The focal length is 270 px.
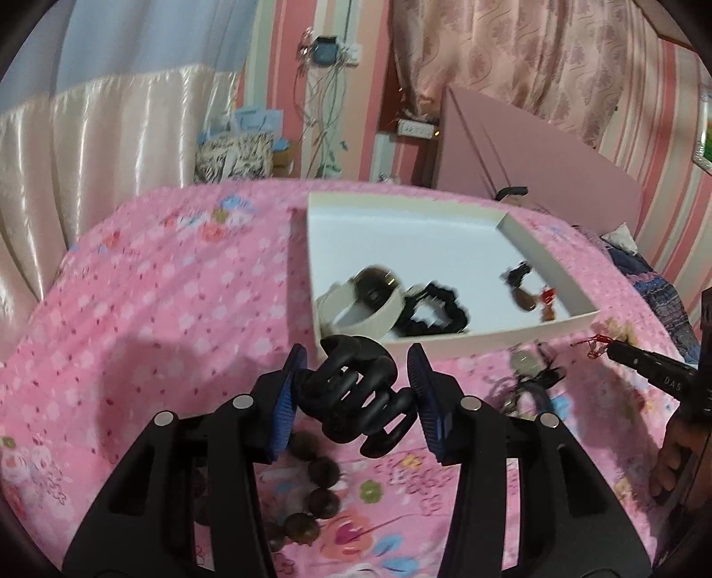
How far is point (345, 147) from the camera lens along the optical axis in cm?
99.5

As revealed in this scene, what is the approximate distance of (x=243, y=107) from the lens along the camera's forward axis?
2.698 ft

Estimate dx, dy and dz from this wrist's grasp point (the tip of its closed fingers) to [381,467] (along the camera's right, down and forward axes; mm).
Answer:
(16, 77, 9)

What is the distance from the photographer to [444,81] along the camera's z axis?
2.734 ft

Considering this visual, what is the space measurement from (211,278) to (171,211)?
178 millimetres

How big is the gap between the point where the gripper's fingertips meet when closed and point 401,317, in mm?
99

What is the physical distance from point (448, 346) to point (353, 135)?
100.2 cm

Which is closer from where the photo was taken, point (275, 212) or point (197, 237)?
point (197, 237)

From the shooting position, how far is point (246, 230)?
30.9 cm

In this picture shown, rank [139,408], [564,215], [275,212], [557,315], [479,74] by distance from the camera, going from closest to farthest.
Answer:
[139,408] < [557,315] < [275,212] < [479,74] < [564,215]

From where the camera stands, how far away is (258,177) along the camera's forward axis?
2.103 feet

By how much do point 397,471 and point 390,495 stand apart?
16mm

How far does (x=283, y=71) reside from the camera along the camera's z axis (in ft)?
2.52

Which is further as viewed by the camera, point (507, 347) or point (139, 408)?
point (507, 347)

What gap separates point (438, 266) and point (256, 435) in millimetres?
281

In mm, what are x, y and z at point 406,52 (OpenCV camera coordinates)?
(186, -836, 717)

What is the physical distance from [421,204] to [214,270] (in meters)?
0.28

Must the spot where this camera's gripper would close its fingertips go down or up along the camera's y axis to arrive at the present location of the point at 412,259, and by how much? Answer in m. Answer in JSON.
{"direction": "up", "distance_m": 0.063}

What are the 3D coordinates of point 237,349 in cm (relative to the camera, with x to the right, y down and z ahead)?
(-8.9, 4.9, 19.1)

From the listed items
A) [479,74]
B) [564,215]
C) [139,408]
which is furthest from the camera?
[564,215]

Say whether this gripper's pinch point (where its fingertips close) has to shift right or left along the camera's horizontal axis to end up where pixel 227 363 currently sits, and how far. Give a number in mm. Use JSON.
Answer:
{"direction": "left", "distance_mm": 93}

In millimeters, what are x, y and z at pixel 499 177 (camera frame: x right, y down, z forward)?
(620, -462, 1008)

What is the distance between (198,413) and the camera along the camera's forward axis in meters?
0.14

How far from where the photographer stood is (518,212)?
491 mm

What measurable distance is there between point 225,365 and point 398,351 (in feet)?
0.41

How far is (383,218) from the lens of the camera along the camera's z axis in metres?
0.37
